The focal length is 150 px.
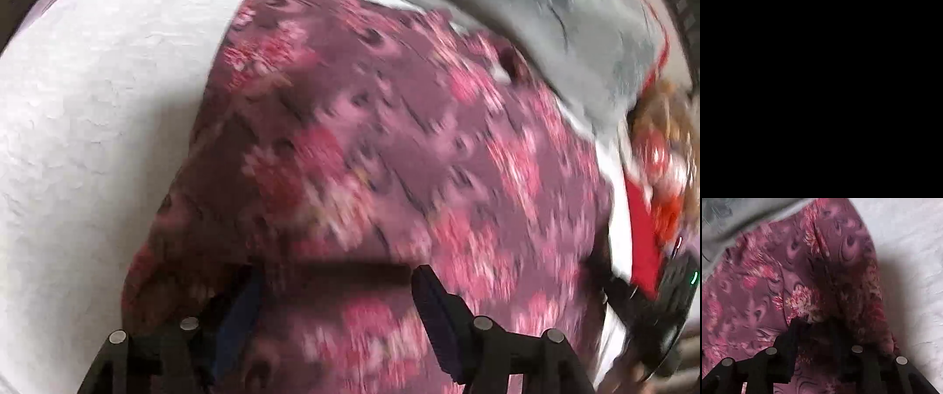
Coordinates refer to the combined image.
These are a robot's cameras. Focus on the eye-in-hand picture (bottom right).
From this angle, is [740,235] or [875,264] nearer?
[875,264]

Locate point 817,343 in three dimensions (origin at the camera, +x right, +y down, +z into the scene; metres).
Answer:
(-0.003, 0.036, 0.111)

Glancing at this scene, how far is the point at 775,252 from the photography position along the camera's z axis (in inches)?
6.78

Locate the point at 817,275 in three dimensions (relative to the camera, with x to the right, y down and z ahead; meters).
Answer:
(-0.004, -0.018, 0.130)

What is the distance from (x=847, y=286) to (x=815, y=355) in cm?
5.9

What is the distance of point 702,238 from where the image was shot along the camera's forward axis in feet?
0.862

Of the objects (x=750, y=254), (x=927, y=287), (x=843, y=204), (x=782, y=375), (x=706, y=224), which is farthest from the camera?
(x=706, y=224)

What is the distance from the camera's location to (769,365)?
0.227 ft

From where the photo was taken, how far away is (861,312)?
0.101 meters

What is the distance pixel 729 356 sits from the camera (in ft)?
0.511

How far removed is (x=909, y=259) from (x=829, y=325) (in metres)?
0.083

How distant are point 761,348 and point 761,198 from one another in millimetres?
246

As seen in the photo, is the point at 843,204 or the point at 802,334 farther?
the point at 843,204

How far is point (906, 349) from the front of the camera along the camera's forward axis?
8.4 cm

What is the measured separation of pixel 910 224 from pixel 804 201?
0.190 metres

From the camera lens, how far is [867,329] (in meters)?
0.096

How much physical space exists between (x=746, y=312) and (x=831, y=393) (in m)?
0.134

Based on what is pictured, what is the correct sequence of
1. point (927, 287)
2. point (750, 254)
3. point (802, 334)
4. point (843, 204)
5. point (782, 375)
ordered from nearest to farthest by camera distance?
point (782, 375) → point (927, 287) → point (802, 334) → point (843, 204) → point (750, 254)

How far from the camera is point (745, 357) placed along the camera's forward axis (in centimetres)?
14.1

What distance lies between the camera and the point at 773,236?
0.185 m

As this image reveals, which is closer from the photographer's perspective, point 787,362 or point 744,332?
point 787,362

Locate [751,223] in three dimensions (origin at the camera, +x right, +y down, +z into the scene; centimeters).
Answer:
(-14.5, -14.7, 25.4)

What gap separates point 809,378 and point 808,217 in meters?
0.166
